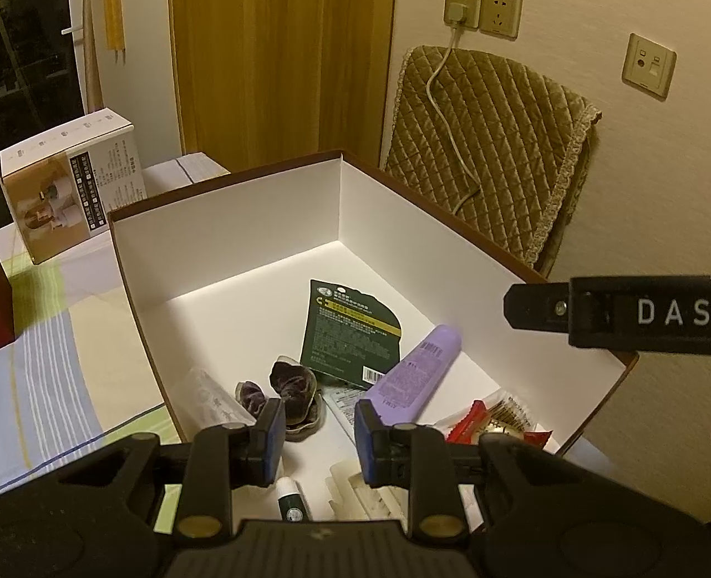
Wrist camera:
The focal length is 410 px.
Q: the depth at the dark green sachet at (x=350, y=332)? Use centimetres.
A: 34.6 centimetres
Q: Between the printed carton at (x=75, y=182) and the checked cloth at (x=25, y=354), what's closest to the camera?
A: the checked cloth
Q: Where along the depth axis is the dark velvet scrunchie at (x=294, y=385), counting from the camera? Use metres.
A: 0.291 metres
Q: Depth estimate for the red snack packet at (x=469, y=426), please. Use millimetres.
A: 275 millimetres
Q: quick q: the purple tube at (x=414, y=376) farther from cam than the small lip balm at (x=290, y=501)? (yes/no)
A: yes
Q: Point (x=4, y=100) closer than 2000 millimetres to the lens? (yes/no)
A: yes
